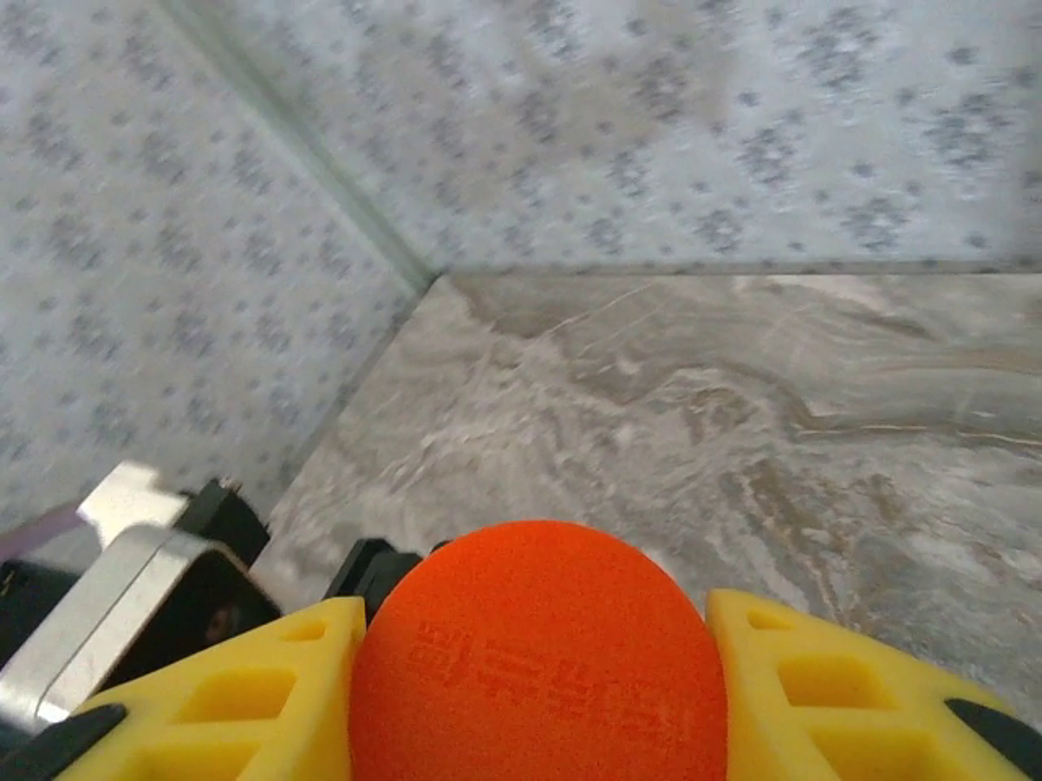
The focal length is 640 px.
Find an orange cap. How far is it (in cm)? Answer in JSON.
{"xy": [538, 654], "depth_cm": 8.4}
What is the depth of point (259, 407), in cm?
71.7
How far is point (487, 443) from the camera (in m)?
0.560
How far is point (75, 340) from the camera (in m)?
0.586
